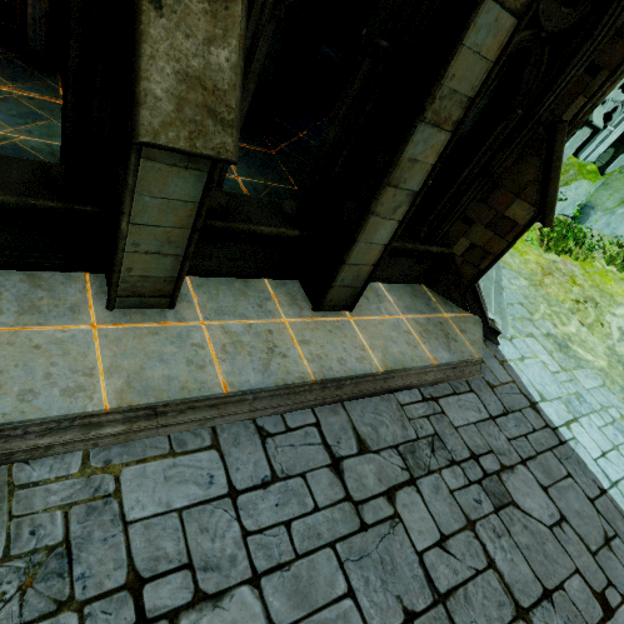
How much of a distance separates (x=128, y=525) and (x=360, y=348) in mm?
3425

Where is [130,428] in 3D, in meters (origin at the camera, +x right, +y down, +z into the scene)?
(-1.67, 1.07, 3.60)

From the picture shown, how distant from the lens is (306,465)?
13.9 feet

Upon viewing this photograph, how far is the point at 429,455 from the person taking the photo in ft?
16.8

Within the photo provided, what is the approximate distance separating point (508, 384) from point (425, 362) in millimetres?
2144

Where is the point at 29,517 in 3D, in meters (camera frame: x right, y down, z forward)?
(-2.12, 1.54, 2.89)

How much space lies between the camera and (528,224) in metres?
6.52

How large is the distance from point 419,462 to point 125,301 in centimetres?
393

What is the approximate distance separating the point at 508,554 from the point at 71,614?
443 centimetres

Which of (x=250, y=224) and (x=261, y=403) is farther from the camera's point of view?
(x=250, y=224)

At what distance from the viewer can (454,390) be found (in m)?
6.28

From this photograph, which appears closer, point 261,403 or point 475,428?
point 261,403

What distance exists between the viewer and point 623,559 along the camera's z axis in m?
5.42

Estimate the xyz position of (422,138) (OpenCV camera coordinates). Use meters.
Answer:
(1.17, -1.86, 4.37)

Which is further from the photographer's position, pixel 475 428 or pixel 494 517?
pixel 475 428

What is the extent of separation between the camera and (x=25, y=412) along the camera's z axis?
122 inches

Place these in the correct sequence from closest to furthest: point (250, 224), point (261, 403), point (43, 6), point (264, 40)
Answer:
point (264, 40) < point (261, 403) < point (250, 224) < point (43, 6)

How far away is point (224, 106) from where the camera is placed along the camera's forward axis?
9.94ft

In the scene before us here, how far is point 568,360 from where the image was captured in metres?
8.80

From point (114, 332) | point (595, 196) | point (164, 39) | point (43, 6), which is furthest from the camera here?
point (595, 196)

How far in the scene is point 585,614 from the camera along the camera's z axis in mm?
4545

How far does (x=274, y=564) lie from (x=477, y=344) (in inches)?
197

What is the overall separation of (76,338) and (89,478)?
4.24 feet
